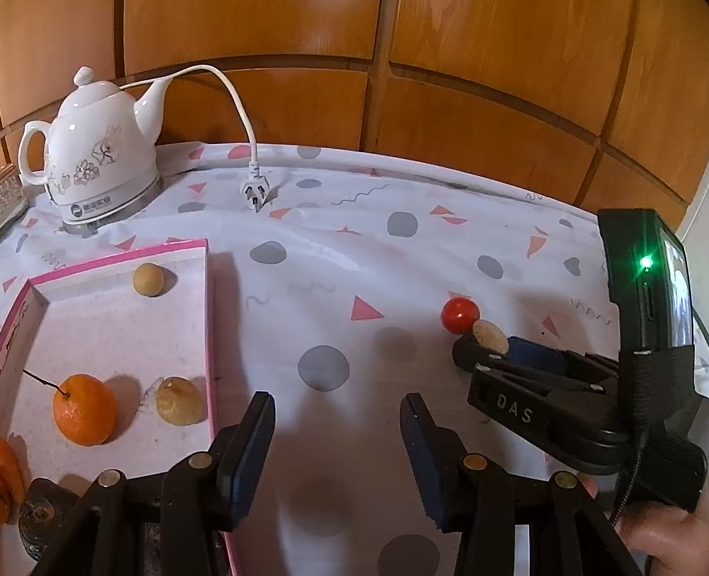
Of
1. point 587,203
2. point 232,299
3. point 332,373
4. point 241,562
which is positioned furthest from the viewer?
point 587,203

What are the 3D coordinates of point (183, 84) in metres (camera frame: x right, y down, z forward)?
(-0.233, -0.294, 0.335)

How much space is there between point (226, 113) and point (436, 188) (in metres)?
0.311

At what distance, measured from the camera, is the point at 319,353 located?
19.6 centimetres

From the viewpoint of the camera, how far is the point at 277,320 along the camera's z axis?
0.211 metres

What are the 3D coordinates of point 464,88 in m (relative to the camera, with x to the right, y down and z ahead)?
(0.154, -0.278, 0.360)

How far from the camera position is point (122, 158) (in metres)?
0.263

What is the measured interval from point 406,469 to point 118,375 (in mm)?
184

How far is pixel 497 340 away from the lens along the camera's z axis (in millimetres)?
203

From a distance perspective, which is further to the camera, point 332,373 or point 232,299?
point 232,299

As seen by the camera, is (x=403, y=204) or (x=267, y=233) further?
(x=403, y=204)

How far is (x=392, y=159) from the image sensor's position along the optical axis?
413 mm

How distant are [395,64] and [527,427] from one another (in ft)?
1.397

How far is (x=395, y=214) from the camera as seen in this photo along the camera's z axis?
0.311 meters

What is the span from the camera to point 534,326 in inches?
10.00

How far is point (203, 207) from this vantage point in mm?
312

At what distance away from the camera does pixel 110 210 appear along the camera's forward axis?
11.13 inches

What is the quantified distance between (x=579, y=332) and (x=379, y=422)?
0.771 ft

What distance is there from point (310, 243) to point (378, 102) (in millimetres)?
251

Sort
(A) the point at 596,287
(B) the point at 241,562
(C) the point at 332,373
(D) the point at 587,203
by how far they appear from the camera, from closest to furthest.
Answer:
(B) the point at 241,562, (C) the point at 332,373, (A) the point at 596,287, (D) the point at 587,203

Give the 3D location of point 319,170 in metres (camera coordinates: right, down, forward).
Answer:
(-0.044, -0.155, 0.398)

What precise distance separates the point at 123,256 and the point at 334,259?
0.579 ft

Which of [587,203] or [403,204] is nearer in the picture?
[403,204]
